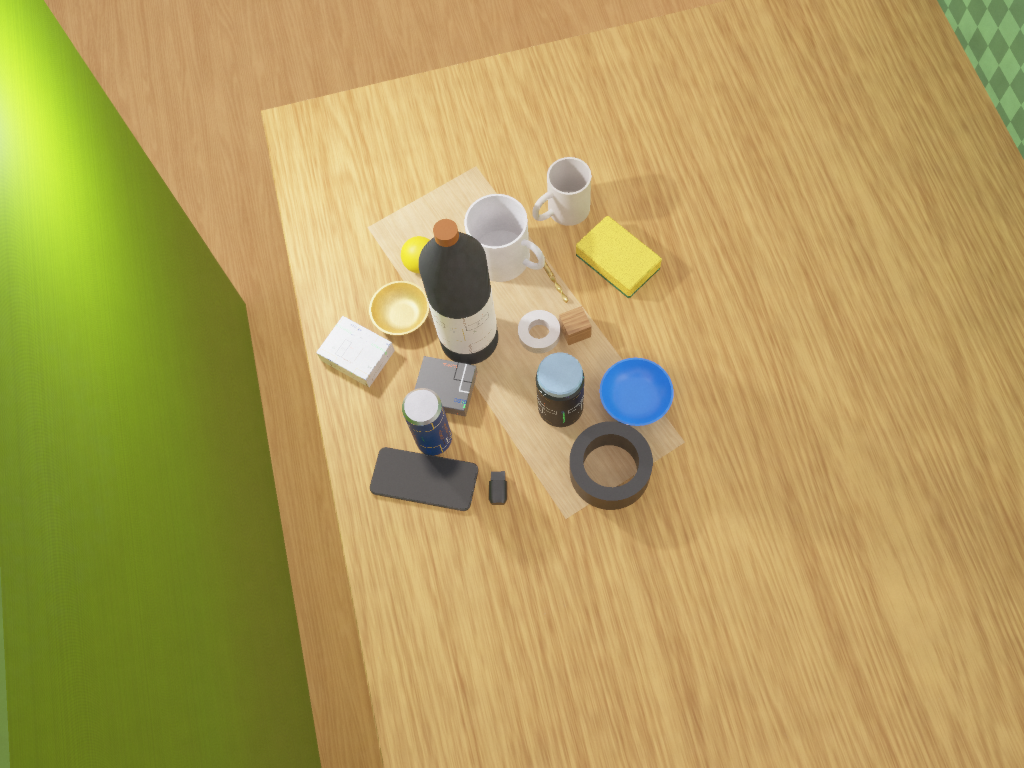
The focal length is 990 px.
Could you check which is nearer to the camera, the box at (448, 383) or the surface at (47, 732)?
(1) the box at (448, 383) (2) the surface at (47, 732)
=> 2
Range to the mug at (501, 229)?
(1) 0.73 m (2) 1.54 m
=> 2
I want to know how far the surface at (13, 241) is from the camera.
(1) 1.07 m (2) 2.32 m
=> 1
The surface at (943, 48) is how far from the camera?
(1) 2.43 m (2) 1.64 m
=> 2
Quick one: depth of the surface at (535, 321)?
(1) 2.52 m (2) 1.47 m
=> 2
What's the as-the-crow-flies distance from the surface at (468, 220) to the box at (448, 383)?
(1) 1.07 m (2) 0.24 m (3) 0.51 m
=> 2
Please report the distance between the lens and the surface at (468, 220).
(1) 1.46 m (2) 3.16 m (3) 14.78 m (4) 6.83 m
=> 1
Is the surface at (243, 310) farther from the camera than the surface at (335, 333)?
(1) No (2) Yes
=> 2
